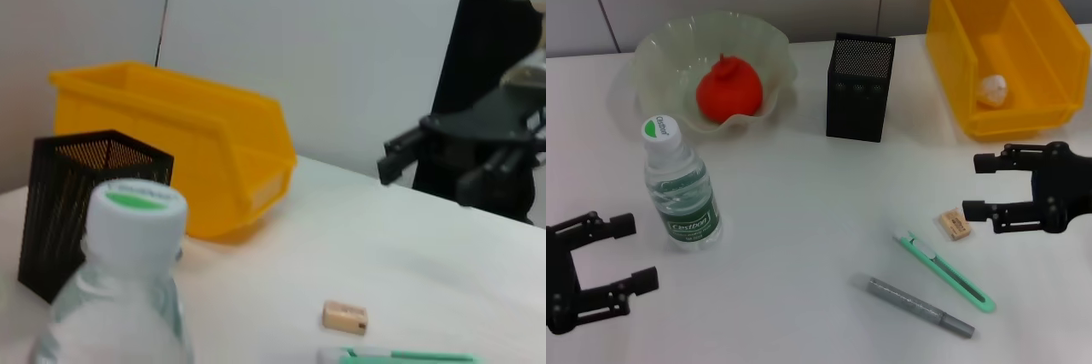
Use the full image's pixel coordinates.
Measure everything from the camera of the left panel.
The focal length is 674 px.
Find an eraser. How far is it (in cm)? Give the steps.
Location: (346, 315)
Opposite edges: (321, 312), (365, 322)
Size in the image = √((365 - 321)² + (322 - 312)²) = 45 px
Actual size ≈ 3.3 cm
Distance = focal length × actual size / size in the image = 674 × 3.3 / 45 = 49.4 cm
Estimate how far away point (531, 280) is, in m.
0.66
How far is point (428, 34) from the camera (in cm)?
88.4
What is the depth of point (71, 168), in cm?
44.6
